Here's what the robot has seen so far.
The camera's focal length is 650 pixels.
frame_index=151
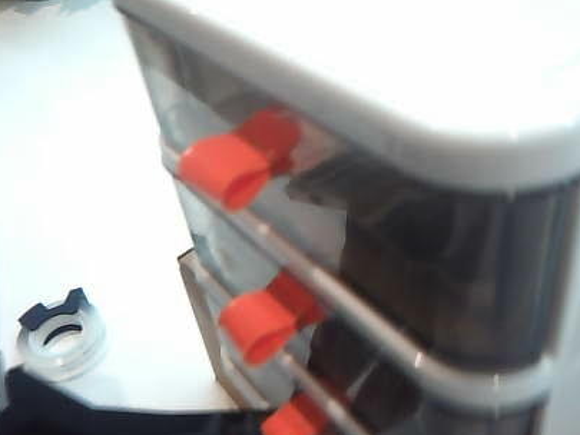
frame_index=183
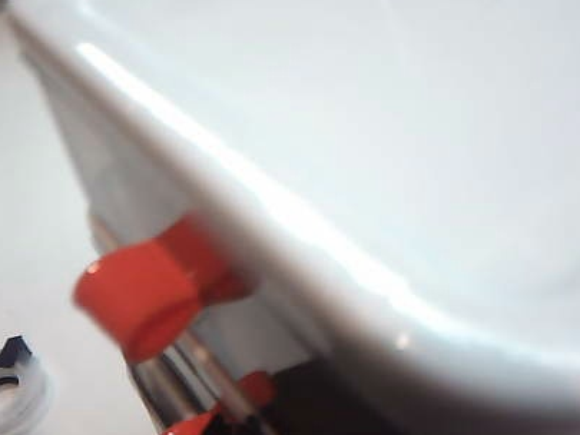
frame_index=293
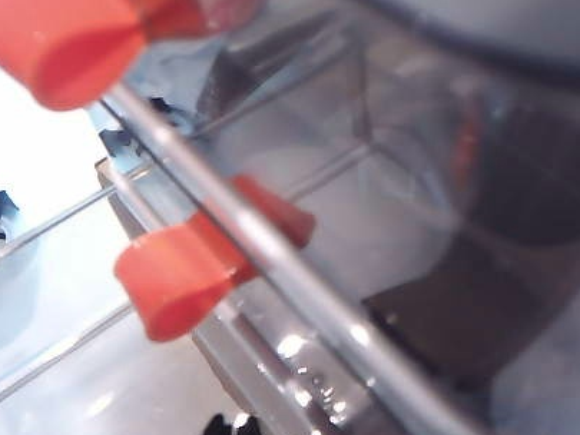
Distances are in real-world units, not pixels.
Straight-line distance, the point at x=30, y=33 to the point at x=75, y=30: 0.4 cm.
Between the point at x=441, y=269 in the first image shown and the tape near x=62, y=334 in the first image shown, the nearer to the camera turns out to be the point at x=441, y=269 in the first image shown.
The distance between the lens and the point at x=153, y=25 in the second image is 11.0 cm.
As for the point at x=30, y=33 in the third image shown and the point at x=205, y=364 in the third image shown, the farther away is the point at x=205, y=364 in the third image shown.
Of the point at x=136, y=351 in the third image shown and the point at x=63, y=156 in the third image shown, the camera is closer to the point at x=136, y=351 in the third image shown.
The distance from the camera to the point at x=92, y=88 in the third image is 6.8 cm.
